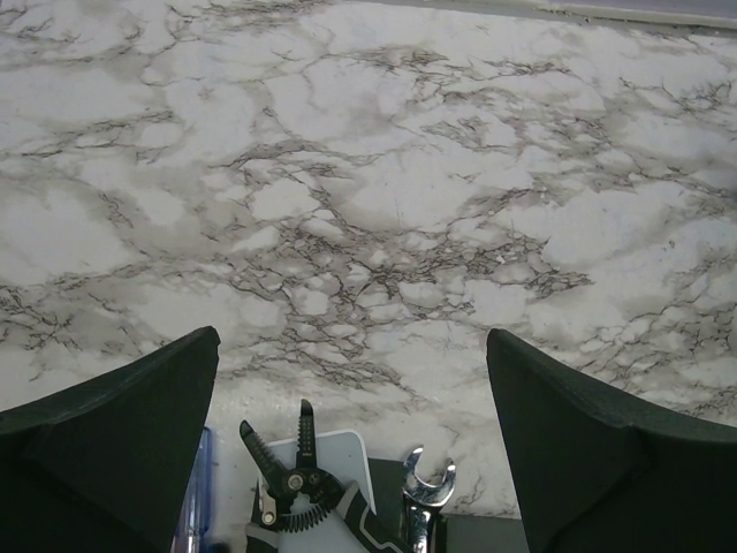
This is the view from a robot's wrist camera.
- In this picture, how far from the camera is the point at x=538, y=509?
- 4.1 in
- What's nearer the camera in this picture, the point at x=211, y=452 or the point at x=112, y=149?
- the point at x=211, y=452
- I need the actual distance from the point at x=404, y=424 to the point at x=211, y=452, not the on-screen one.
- 5.6 in
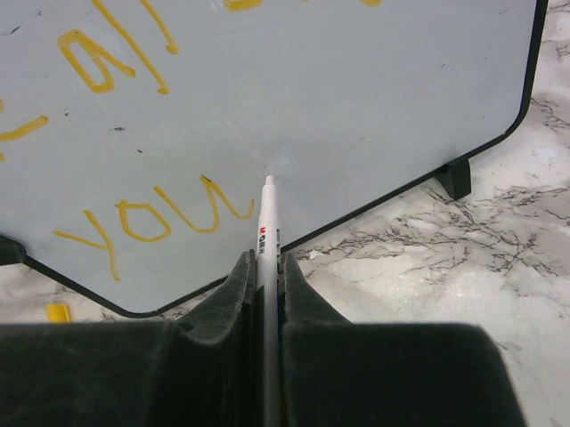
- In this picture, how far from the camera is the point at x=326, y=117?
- 6.8 in
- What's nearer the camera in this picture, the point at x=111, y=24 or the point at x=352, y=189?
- the point at x=111, y=24
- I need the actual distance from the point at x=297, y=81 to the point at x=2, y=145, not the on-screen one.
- 5.0 in
